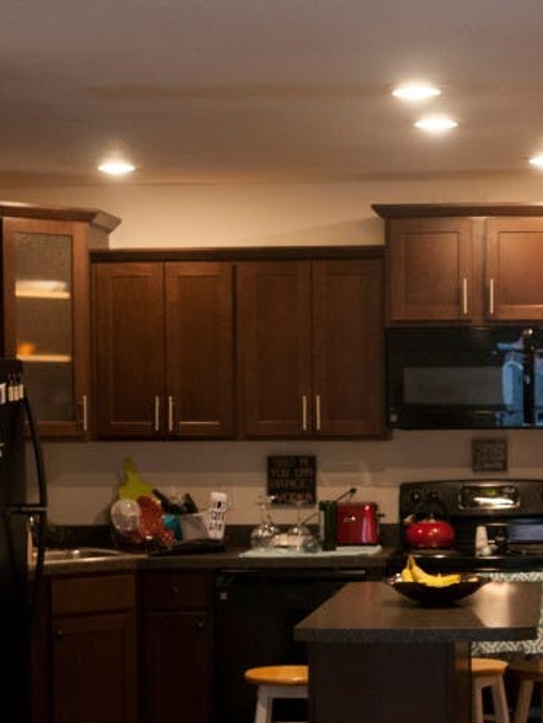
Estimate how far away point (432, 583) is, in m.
4.891
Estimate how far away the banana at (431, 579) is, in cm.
507.0
